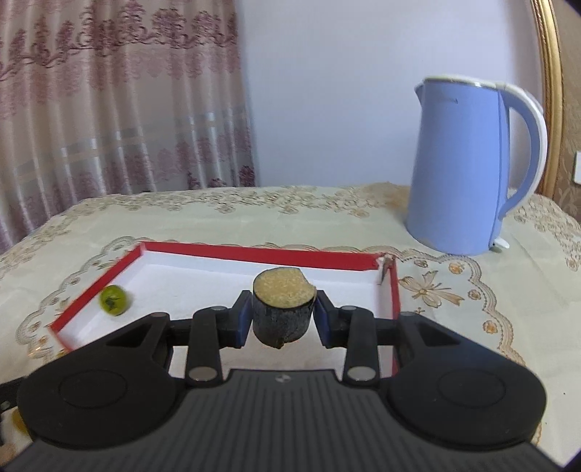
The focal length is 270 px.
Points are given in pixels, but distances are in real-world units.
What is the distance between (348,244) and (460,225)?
0.513 feet

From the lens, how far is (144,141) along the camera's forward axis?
0.898 meters

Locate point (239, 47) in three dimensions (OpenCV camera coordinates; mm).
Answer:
(-206, -879, 1081)

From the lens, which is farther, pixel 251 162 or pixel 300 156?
pixel 251 162

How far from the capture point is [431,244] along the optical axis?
32.9 cm

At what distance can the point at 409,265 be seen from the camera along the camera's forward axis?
300 mm

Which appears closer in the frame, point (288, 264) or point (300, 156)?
point (288, 264)

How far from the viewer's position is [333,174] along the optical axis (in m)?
1.144

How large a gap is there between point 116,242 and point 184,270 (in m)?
0.199

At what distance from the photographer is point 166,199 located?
1.917 ft

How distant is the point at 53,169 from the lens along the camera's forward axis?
68.3 cm

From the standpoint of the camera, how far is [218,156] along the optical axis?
4.046ft

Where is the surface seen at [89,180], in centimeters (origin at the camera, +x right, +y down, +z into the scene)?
(-69.8, -18.0, 78.7)

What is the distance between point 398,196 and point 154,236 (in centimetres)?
44.8

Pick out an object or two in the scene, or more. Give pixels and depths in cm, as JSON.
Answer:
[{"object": "red box", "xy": [254, 251], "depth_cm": 29.9}, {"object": "blue electric kettle", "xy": [461, 167], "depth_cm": 27.2}]

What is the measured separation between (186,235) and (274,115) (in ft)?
3.043

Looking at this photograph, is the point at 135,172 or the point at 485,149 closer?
the point at 485,149

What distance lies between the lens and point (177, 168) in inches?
41.09
